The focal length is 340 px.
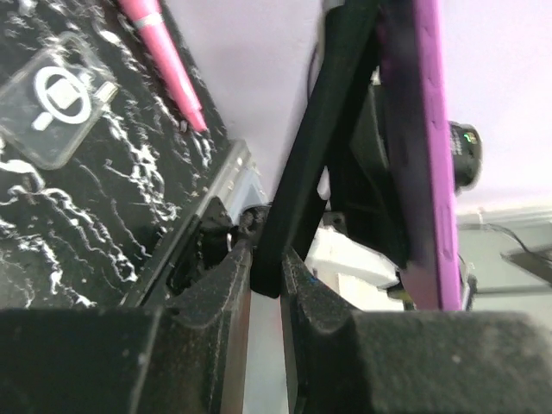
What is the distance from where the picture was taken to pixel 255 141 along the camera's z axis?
72.4cm

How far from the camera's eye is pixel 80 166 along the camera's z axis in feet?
1.16

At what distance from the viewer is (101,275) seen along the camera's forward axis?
0.36 m

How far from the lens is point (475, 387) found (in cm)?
2.9

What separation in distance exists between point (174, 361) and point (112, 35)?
1.613 feet

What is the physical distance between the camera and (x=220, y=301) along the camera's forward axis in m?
0.08

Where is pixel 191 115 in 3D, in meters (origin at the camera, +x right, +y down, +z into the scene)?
(-0.124, -0.150, 0.533)

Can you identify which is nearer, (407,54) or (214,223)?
(407,54)

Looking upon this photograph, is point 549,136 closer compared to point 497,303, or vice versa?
point 549,136

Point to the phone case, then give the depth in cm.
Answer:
(434, 164), 11.2 cm

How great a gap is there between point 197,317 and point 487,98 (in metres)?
0.66

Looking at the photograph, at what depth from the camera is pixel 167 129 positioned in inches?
19.72

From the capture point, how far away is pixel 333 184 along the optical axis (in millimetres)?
237

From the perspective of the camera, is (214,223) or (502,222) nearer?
(214,223)

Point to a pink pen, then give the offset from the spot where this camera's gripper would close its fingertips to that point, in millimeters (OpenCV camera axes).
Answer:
(164, 51), offset (-147, -242, 325)

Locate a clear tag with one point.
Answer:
(56, 91)

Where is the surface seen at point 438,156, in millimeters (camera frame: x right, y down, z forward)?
(56, -18, 112)

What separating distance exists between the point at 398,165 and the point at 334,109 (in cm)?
4.6

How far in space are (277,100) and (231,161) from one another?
149 mm

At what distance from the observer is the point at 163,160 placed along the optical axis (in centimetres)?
48.2
